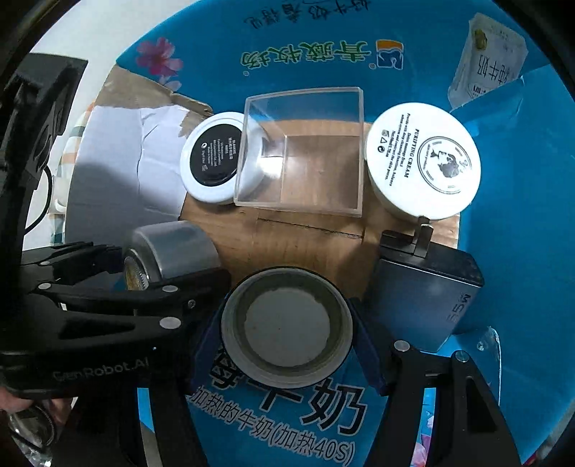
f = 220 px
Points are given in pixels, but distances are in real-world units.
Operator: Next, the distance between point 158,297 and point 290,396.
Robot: 3.5 inches.
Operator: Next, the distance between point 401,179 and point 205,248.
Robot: 4.6 inches.
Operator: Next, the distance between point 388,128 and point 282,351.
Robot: 5.1 inches.
